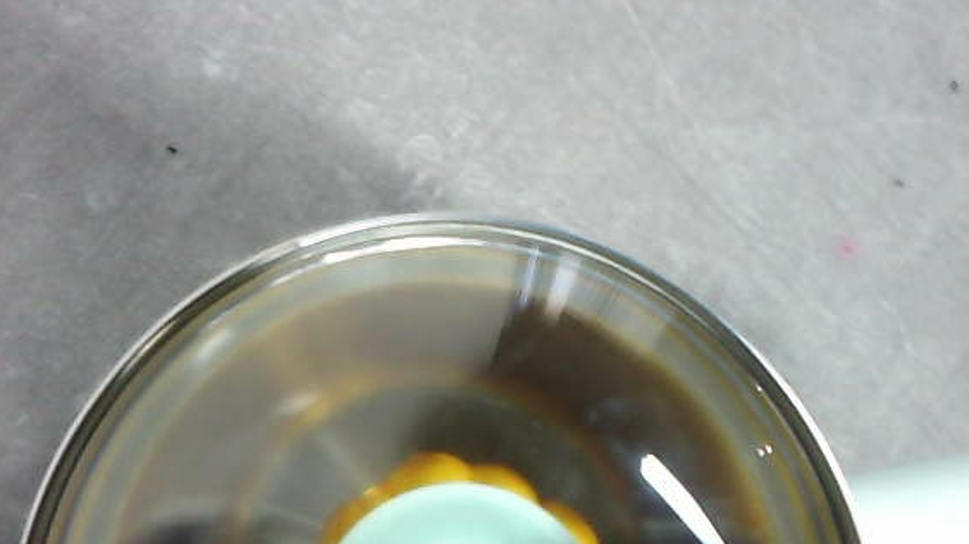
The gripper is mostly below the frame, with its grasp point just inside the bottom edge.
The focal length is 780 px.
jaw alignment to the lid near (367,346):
left: 1.5 cm, then up: 1.2 cm
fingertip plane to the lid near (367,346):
5.1 cm
